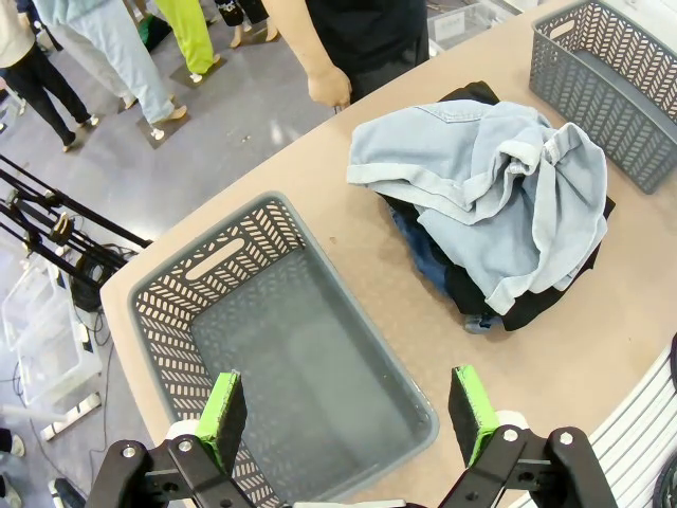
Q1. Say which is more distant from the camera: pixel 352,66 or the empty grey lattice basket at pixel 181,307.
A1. Pixel 352,66 is the more distant one.

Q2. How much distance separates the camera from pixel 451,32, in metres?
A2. About 1.820 metres.

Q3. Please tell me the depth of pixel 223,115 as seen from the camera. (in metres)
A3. It's 1.946 metres away.

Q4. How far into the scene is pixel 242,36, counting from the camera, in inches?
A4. That's 85.5 inches.

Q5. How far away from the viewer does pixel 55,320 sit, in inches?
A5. It's 59.8 inches away.

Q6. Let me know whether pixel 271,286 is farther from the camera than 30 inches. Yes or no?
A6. No

